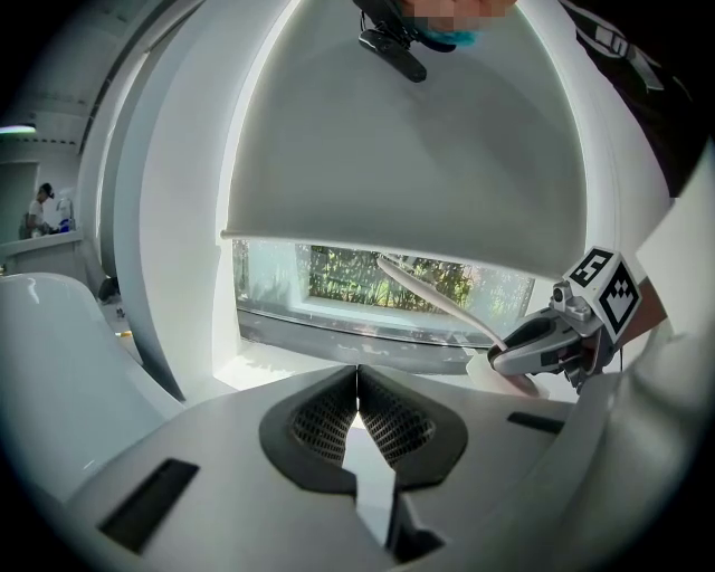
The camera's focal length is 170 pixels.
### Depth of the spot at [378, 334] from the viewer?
0.522 m

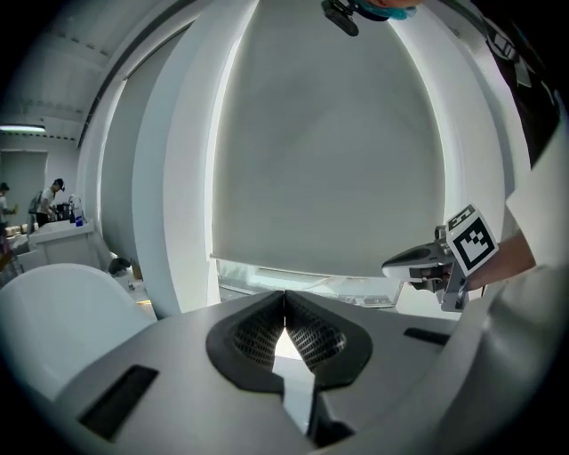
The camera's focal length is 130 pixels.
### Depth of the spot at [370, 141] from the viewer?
0.319 m

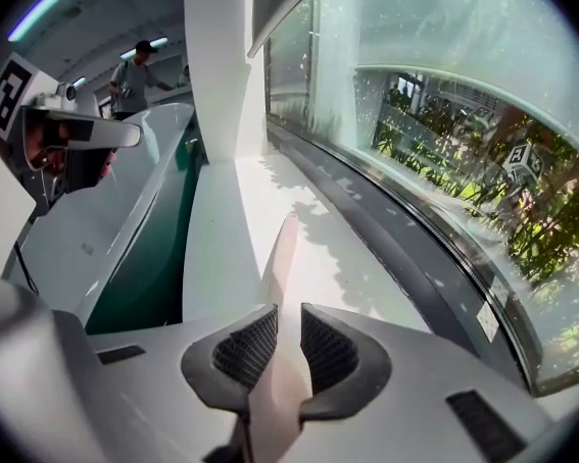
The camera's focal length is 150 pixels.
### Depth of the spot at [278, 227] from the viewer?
0.265 m

